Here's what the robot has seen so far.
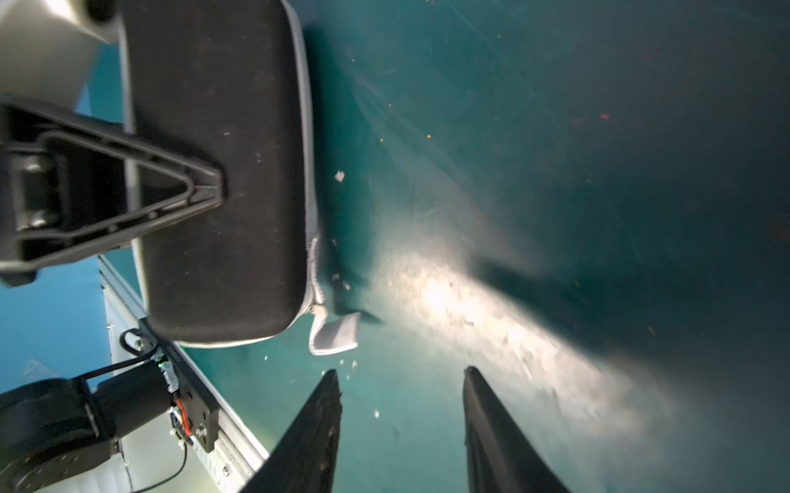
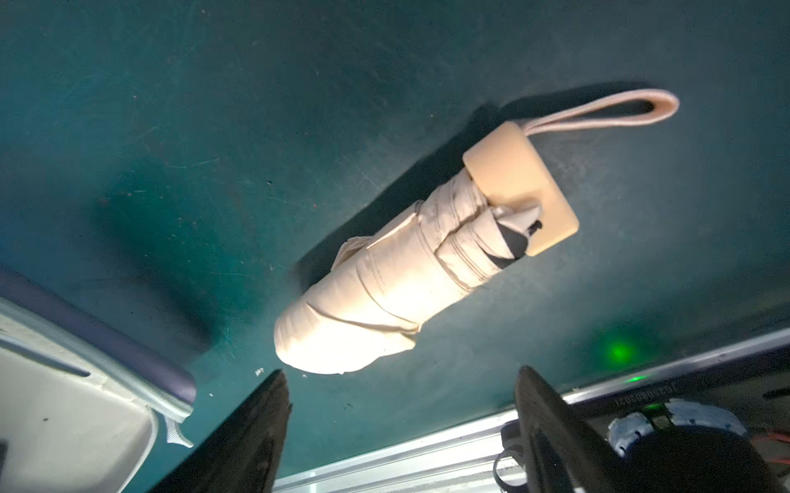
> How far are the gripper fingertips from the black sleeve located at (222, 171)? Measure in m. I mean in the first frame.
The Euclidean distance from the gripper fingertips to the black sleeve located at (222, 171) is 0.122 m.
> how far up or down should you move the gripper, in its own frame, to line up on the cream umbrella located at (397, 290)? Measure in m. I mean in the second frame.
The gripper's vertical error to the cream umbrella located at (397, 290), expressed in its own frame, is 0.012 m up.
